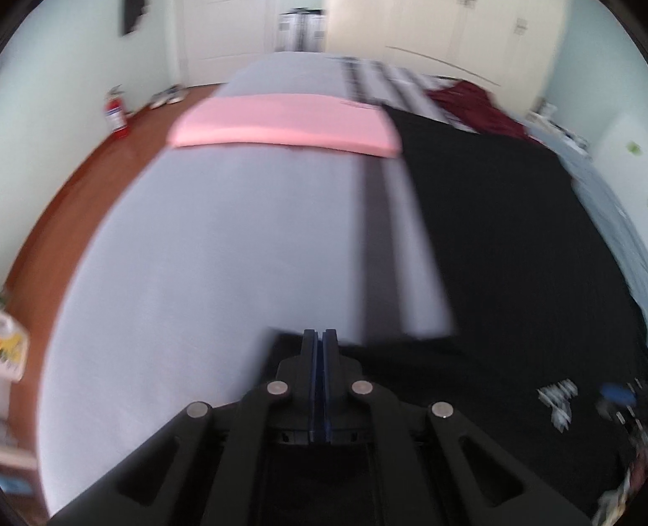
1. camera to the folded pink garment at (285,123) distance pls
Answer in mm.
286
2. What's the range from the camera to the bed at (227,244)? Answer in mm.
203
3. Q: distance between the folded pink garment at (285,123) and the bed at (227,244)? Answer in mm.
181
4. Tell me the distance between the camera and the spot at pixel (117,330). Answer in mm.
148
